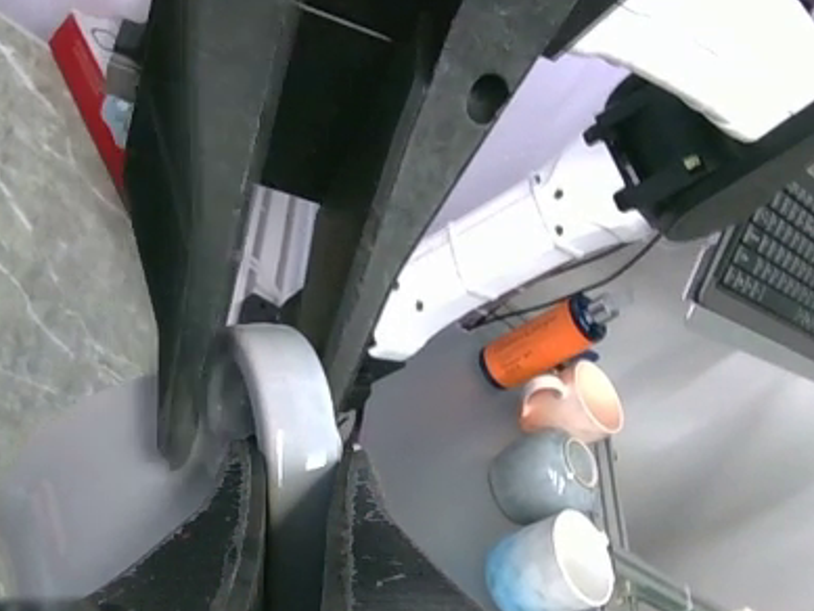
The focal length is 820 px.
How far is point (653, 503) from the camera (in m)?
1.426
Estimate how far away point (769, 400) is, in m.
1.212
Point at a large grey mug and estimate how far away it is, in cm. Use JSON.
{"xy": [543, 476], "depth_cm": 79.8}
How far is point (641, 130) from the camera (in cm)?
46.3
